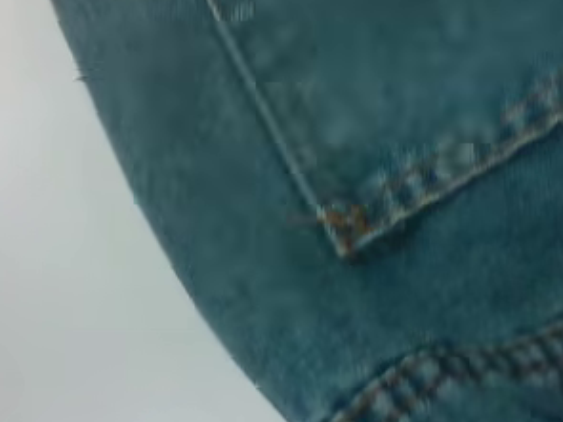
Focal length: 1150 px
The distance from the camera to the spot at [14, 361] is 264 mm.
The distance between the lens and the spot at [166, 377] is 250 mm.
Measured in 3D, the distance from the spot at [21, 153] to the spot at [166, 377] is 64 mm.
The range from the camera to the spot at [166, 421] is 248 mm.
